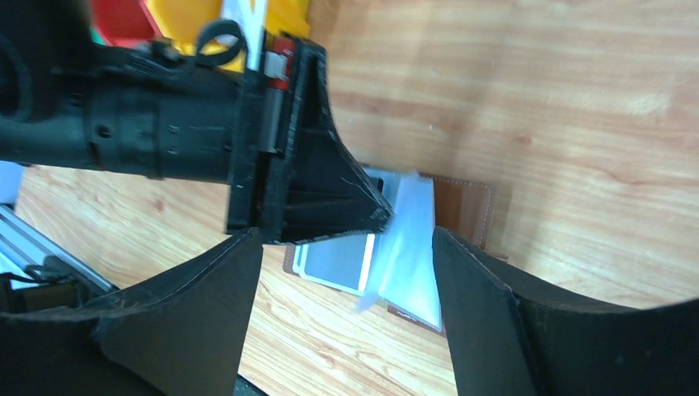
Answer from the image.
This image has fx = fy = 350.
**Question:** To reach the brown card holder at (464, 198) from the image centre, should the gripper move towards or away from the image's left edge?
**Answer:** Away from.

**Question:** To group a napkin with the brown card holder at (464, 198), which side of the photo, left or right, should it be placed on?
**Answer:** Right.

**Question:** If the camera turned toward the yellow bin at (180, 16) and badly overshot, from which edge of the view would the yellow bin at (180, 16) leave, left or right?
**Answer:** Right.

